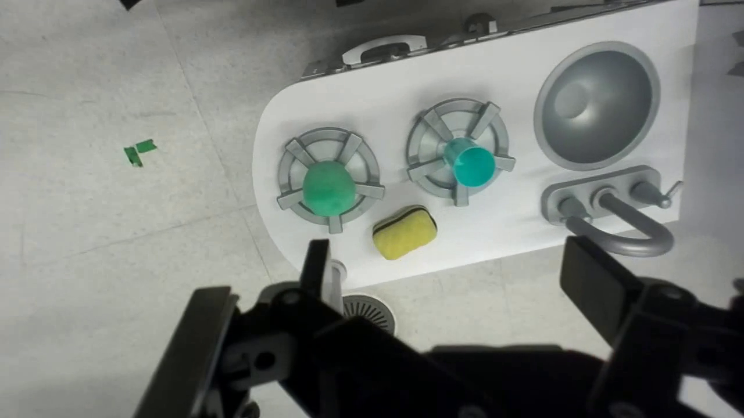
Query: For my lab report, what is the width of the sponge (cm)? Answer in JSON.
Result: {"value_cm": 5.3}
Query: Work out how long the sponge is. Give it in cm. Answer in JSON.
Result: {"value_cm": 8.5}
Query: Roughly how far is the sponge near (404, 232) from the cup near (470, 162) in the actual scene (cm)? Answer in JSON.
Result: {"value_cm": 13.7}
